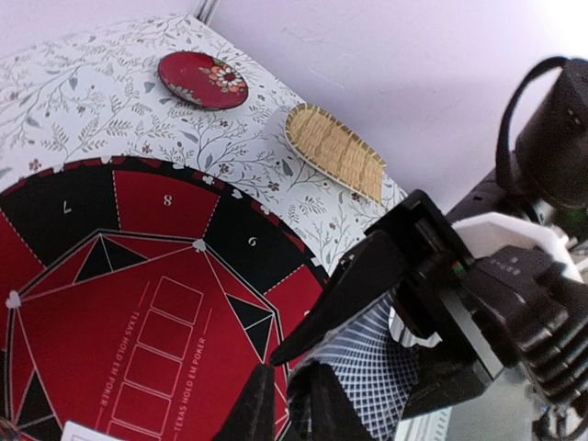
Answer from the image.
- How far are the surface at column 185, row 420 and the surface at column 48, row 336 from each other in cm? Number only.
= 14.1
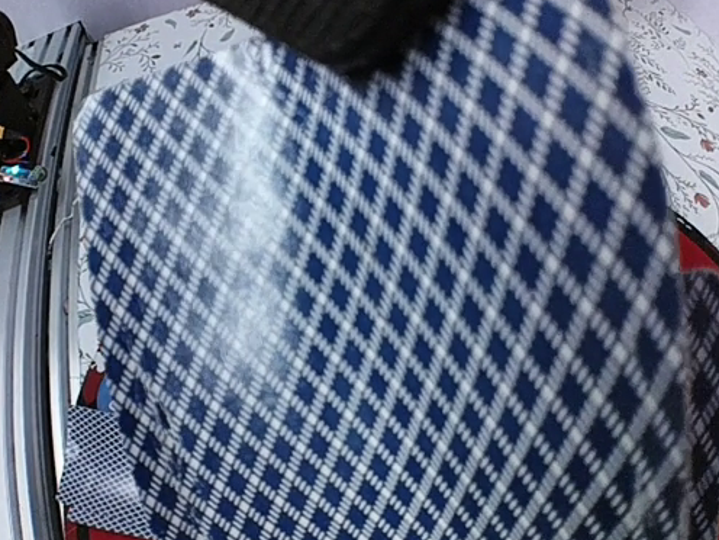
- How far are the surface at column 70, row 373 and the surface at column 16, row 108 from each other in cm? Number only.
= 26.8
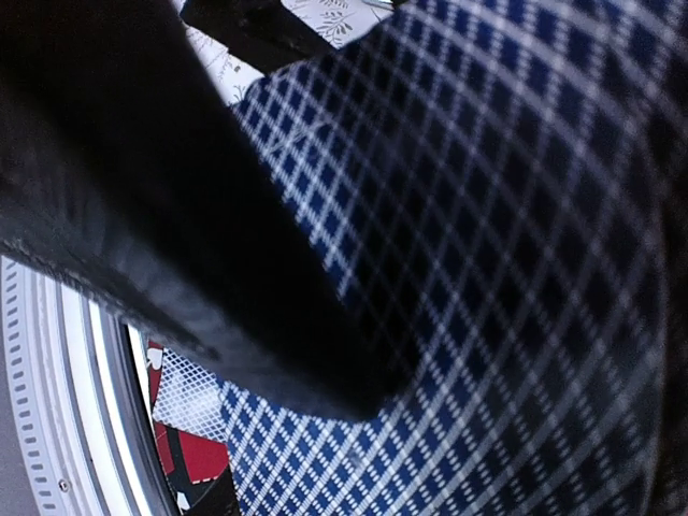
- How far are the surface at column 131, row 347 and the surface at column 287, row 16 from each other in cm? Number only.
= 24.1
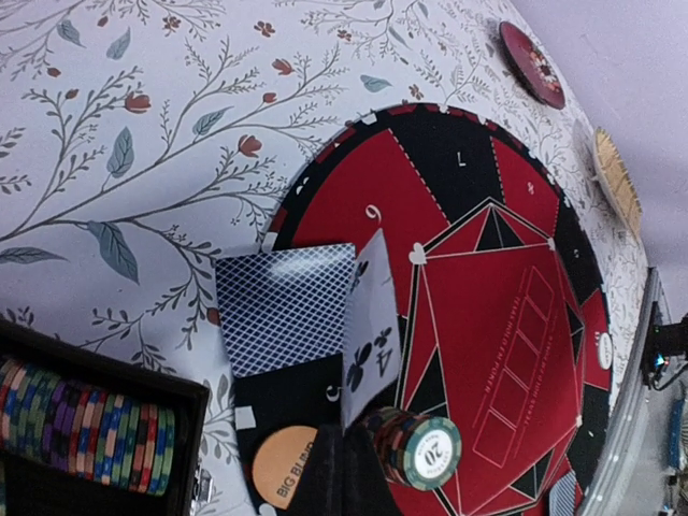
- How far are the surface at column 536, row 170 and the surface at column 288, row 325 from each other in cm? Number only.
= 34.3
